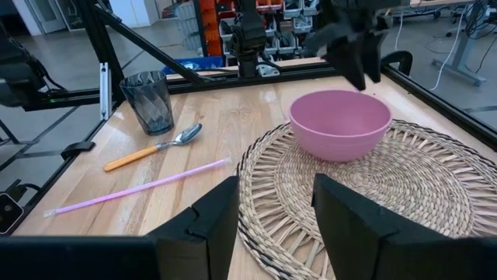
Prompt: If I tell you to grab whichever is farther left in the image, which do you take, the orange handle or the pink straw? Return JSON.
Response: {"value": "the pink straw"}

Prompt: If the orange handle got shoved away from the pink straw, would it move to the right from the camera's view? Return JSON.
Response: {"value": "yes"}

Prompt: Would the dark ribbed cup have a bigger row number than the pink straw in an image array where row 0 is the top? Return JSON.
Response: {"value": "no"}

